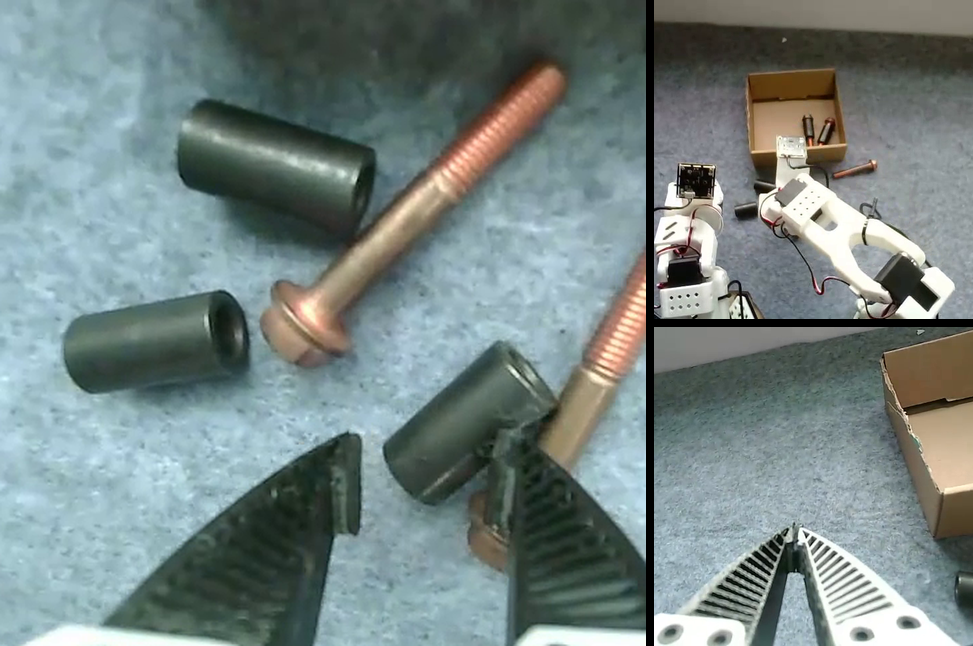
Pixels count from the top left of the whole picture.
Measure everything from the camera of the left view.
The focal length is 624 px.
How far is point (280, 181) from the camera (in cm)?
11.6
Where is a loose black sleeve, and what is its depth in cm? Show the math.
Pixel: (469, 422)
Opposite edges: (401, 483), (532, 368)
Apparent size = √((532 − 401)² + (483 − 368)²) = 174 px
True size ≈ 3.6 cm
Distance from the camera = focal length × true size ÷ apparent size = 624 × 3.6 ÷ 174 = 12.9 cm
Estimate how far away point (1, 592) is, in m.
0.172
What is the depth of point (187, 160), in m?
0.117
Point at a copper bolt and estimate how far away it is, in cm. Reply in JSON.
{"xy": [603, 345], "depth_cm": 12.3}
